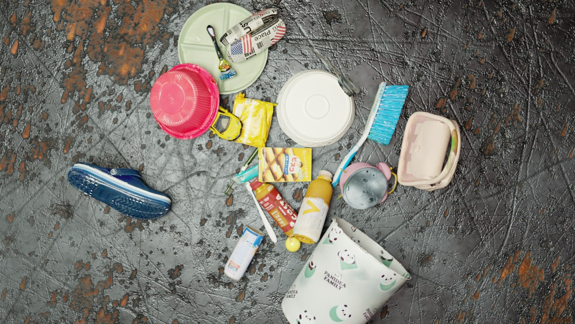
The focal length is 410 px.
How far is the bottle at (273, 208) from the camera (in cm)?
106.6
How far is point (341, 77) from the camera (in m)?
1.03
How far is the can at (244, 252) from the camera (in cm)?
107.2
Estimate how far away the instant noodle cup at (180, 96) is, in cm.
101.1
